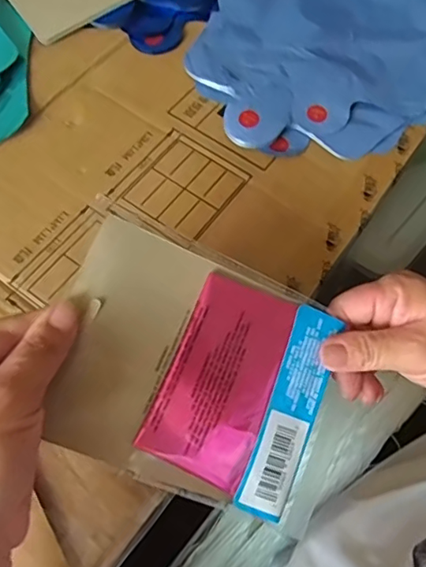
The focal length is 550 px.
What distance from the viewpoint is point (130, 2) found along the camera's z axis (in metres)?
0.458

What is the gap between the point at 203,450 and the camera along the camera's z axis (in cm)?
28.2

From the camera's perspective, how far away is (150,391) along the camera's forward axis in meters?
0.278

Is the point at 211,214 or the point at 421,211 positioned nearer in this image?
the point at 211,214

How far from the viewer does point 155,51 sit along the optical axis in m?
0.444

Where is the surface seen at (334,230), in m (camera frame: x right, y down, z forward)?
(0.085, -0.037, 0.373)

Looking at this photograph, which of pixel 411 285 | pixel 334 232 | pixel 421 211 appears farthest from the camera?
pixel 421 211

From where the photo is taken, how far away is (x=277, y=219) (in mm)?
378

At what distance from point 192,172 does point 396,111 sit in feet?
0.541

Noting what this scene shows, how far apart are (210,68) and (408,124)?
159mm

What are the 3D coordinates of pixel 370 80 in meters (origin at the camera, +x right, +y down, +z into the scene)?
(0.125, -0.161, 0.422)

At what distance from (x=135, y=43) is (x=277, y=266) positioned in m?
0.231

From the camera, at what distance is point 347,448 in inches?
19.10

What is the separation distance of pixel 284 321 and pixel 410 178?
64.4 centimetres

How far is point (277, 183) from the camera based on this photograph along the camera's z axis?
1.278 ft

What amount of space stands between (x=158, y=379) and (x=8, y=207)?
18.1 cm

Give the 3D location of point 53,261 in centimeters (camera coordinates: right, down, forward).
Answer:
(-10.4, -1.5, 36.4)

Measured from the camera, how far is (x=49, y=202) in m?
0.383

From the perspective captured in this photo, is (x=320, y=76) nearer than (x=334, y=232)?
No

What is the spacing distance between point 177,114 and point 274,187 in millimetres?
98

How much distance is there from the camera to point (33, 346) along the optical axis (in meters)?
0.249

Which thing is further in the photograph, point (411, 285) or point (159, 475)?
point (411, 285)

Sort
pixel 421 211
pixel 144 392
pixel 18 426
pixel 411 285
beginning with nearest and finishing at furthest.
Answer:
pixel 18 426 < pixel 144 392 < pixel 411 285 < pixel 421 211
